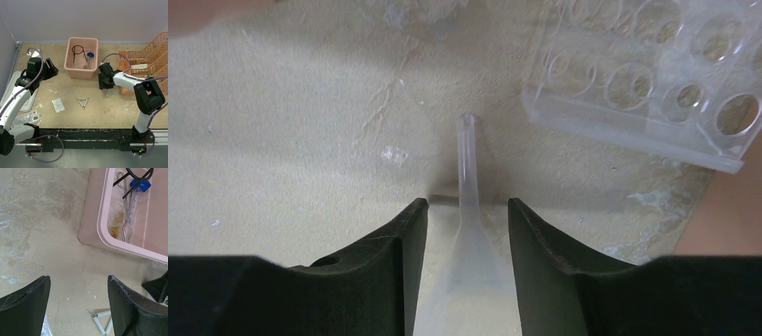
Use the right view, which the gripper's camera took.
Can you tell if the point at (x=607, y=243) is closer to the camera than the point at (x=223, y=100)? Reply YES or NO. NO
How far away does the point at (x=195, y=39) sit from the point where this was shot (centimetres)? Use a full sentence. The point at (x=195, y=39) appears at a camera distance of 13 cm.
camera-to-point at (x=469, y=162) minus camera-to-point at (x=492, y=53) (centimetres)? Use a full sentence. Seen from the camera, the point at (x=469, y=162) lies further off than the point at (x=492, y=53) by about 2 cm.
